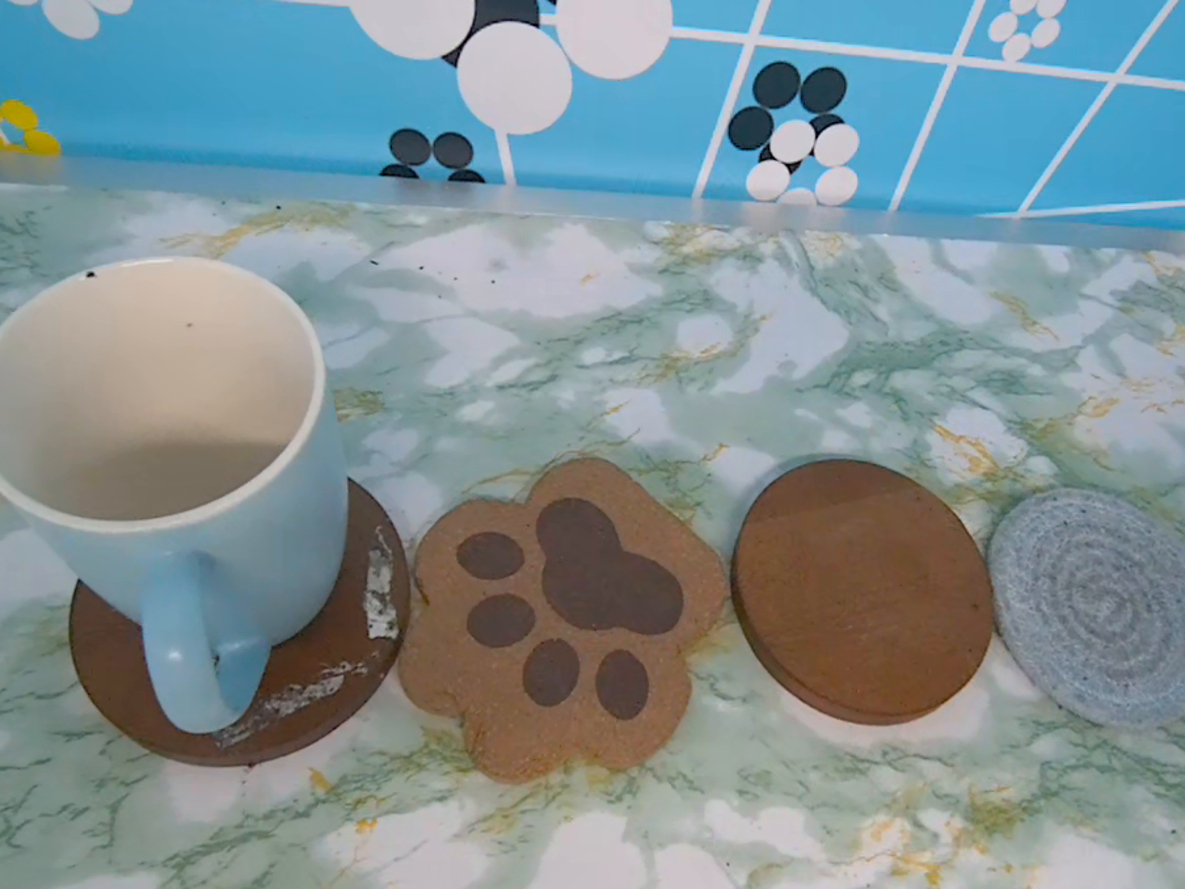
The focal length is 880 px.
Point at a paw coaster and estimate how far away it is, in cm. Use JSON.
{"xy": [572, 590], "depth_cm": 34.8}
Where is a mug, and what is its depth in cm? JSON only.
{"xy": [152, 433], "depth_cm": 28.1}
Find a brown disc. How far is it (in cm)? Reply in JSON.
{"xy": [860, 569], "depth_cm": 37.0}
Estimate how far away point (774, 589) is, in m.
0.359
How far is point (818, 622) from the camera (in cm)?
35.4
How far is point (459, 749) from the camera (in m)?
0.319
